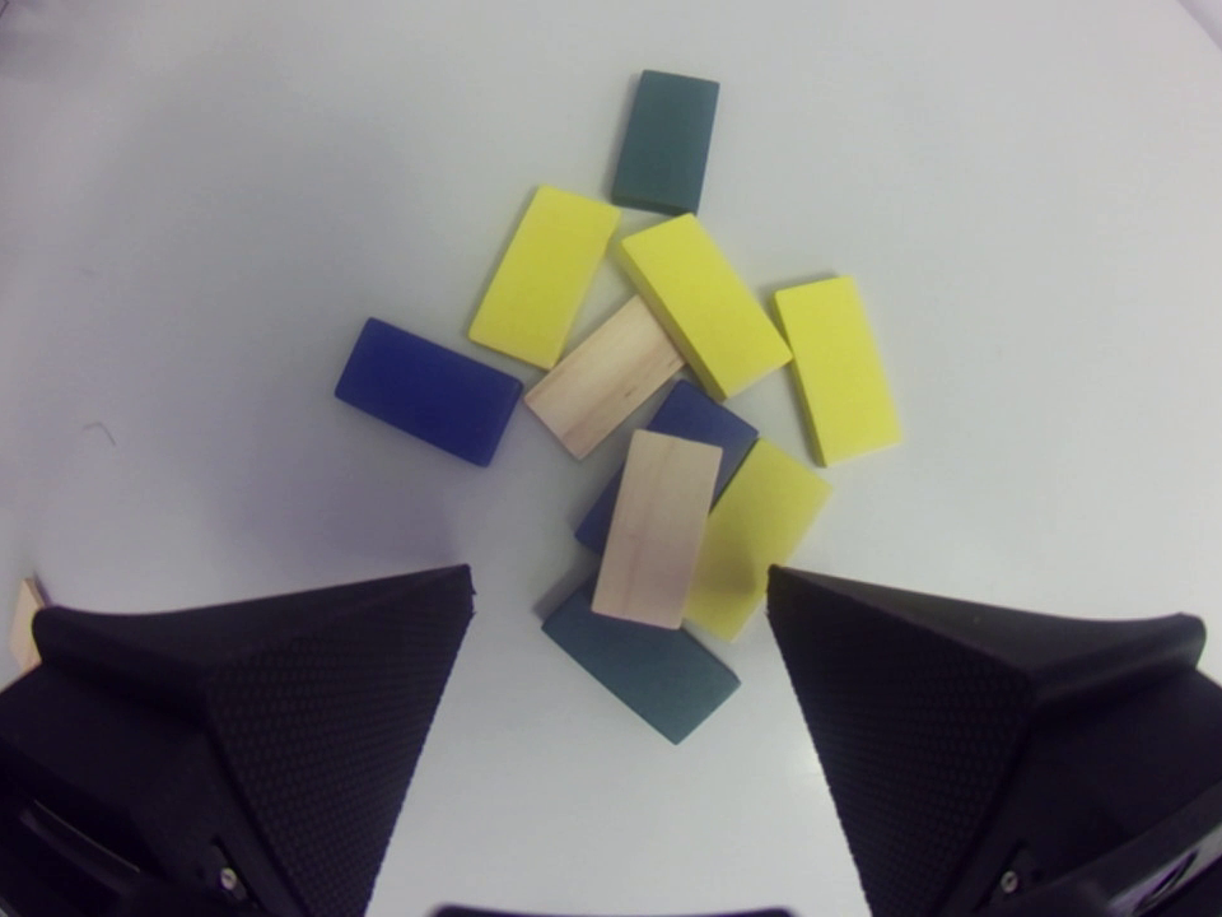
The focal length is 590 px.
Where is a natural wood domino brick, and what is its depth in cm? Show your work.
Pixel: (652, 549)
Edge pixels: (634, 621), (679, 438)
Size in the image = √((679 − 634)² + (621 − 438)²) = 188 px
Actual size ≈ 3.9 cm
Depth = focal length × actual size / size in the image = 590 × 3.9 / 188 = 12.2 cm
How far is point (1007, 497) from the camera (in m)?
0.128
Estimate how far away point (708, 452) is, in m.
0.120
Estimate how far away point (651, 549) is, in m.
0.118
